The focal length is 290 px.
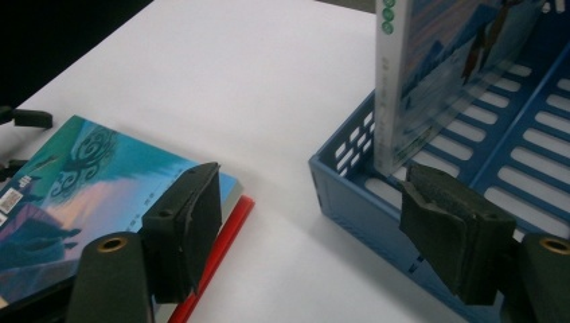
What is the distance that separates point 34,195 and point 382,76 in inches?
13.22

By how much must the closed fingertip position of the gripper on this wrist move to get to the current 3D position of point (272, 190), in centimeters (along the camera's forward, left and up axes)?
(17.0, 2.1, -2.1)

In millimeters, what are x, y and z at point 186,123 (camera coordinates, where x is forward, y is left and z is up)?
(355, 119, 47)

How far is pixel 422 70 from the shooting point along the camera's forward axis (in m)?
0.182

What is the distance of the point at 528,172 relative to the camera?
23.8cm

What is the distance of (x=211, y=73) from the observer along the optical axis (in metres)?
0.393

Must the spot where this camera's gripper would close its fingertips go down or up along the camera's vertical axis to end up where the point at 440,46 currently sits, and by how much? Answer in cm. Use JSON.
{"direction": "up", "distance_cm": 7.7}

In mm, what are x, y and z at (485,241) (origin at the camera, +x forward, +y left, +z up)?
(65, -45, -18)

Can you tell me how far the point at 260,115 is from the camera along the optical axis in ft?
1.101

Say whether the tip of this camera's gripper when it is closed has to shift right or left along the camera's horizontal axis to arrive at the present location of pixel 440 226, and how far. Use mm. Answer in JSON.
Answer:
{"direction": "right", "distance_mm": 32}

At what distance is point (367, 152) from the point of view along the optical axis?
0.261 metres

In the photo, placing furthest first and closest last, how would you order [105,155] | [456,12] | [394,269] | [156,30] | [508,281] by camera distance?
[156,30] → [105,155] → [394,269] → [456,12] → [508,281]

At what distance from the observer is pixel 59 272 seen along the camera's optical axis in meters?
0.236

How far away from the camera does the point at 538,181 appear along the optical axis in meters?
0.234

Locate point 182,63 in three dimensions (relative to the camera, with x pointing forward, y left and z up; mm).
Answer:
(418, 147, 140)

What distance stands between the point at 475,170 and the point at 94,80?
51.4cm

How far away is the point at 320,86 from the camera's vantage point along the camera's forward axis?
0.339 m

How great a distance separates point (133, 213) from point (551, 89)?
39.6cm

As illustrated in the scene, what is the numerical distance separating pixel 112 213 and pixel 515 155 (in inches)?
13.87

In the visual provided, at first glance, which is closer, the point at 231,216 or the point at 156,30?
the point at 231,216

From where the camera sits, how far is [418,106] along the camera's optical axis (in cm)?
21.0

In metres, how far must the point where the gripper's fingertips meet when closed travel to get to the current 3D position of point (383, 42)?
0.095

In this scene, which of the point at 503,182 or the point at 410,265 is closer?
the point at 410,265

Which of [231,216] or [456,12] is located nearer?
[456,12]

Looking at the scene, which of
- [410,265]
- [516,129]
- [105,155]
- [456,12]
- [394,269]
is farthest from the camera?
[105,155]

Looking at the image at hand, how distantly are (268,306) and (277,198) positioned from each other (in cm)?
9.2

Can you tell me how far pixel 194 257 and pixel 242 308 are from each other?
185 millimetres
